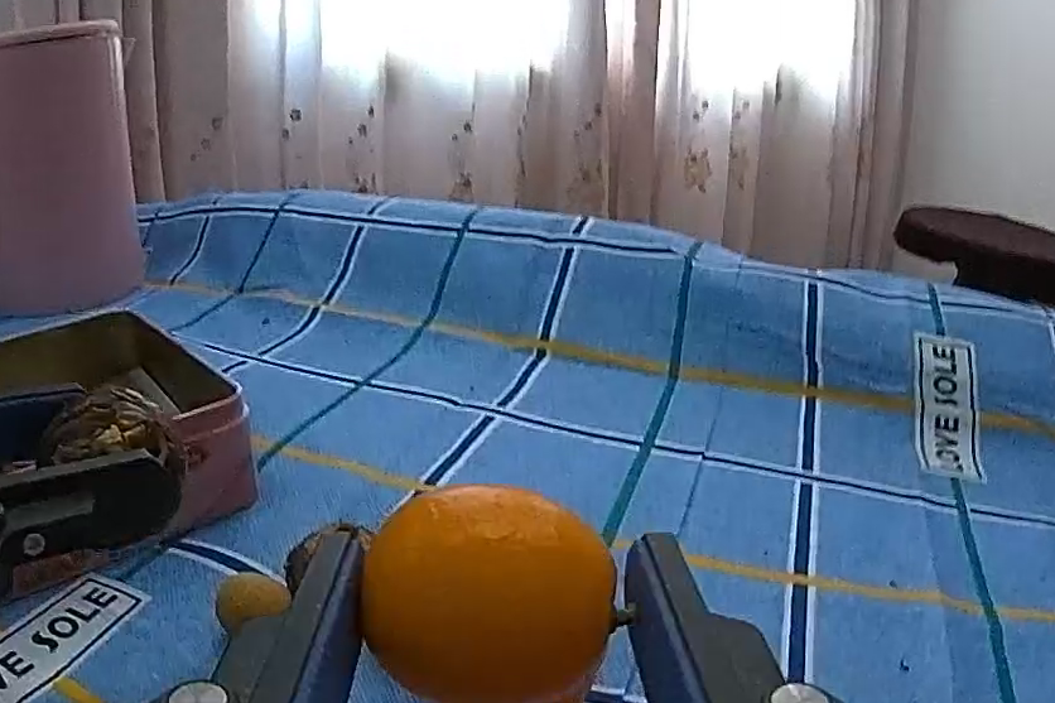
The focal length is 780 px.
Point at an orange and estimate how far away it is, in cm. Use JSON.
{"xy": [485, 586], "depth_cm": 10.3}
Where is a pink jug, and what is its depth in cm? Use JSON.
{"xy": [51, 147], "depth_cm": 48.0}
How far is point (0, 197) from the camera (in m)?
0.478
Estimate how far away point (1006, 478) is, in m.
0.318
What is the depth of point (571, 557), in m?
0.106
